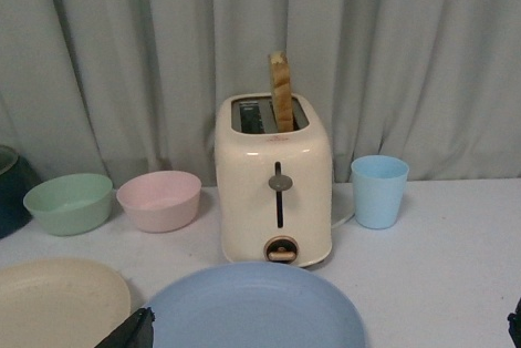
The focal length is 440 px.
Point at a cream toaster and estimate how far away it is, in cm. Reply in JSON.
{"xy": [274, 175], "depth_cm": 45.4}
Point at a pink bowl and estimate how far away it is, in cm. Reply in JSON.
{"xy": [162, 195], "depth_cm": 67.9}
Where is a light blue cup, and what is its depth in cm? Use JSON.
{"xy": [371, 206], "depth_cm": 59.5}
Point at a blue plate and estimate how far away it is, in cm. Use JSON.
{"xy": [260, 344], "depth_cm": 43.3}
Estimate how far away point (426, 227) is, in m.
0.619
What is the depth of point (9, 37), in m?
0.559
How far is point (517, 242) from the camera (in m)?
0.584
